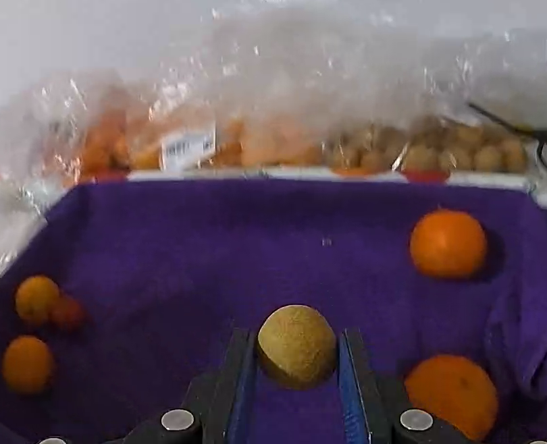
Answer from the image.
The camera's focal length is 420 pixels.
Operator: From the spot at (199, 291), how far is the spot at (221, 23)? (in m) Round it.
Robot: about 0.24 m
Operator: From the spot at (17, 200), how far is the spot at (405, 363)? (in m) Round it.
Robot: about 0.39 m
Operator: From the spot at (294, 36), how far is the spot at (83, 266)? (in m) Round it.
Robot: about 0.25 m
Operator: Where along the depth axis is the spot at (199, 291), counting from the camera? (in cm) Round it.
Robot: about 25 cm
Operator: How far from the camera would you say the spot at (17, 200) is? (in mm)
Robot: about 371 mm
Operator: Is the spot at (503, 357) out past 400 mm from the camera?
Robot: no
